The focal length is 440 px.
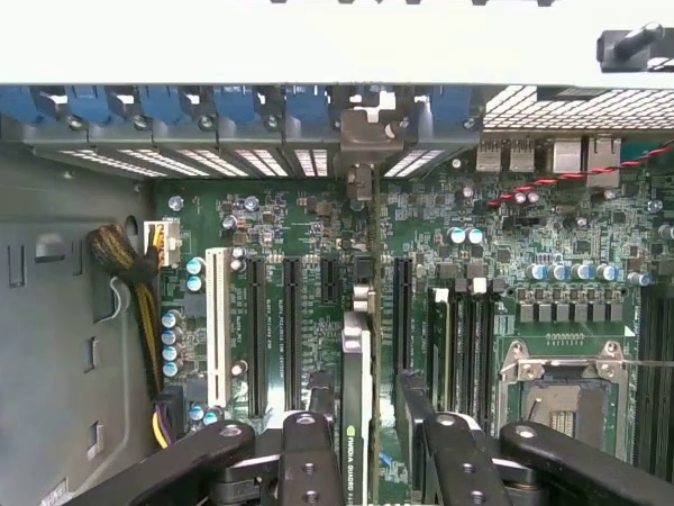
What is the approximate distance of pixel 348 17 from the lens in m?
0.095

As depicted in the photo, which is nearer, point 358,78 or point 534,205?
point 358,78

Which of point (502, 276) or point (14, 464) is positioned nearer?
point (14, 464)

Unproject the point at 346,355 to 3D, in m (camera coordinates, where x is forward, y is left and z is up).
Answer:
(0.178, -0.004, -0.041)

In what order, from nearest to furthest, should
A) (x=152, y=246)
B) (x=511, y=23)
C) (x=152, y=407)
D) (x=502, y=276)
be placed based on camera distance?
(x=511, y=23)
(x=152, y=246)
(x=152, y=407)
(x=502, y=276)

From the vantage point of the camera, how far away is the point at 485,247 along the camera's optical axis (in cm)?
24.9

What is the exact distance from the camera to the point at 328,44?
0.095 metres

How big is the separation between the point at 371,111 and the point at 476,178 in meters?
0.131

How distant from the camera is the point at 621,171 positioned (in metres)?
0.248

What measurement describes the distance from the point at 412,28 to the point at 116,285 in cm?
17.0

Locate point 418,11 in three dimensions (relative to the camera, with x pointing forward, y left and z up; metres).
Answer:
(0.095, -0.018, 0.052)

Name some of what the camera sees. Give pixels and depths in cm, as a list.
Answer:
- green motherboard (521, 236): 24.9 cm
- gpu (356, 405): 17.9 cm

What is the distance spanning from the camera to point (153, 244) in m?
0.212

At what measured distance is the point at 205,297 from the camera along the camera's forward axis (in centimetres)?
24.4

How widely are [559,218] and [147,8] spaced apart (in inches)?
9.07

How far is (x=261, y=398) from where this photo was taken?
25.1cm

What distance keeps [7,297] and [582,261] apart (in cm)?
27.0

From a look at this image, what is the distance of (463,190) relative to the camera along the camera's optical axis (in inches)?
9.32
